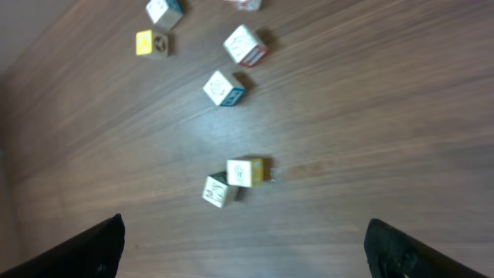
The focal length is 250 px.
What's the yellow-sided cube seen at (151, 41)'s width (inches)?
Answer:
1.7 inches.
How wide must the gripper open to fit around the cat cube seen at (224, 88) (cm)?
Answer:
4.2 centimetres.
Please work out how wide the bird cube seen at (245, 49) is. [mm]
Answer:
41 millimetres.
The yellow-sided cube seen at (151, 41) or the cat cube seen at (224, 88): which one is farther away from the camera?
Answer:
The yellow-sided cube.
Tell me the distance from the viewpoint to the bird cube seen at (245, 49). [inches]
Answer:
10.5 inches.
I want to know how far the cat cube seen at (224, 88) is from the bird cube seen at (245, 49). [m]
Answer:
0.049 metres.
